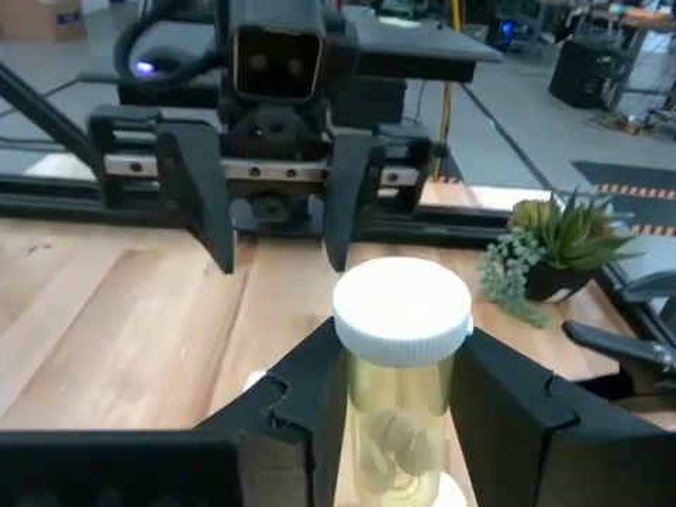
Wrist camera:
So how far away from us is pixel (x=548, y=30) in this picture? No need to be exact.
Looks like 523 cm.

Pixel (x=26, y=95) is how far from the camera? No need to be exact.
It's roughly 46 cm from the lens.

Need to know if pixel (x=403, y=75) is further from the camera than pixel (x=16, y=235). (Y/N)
Y

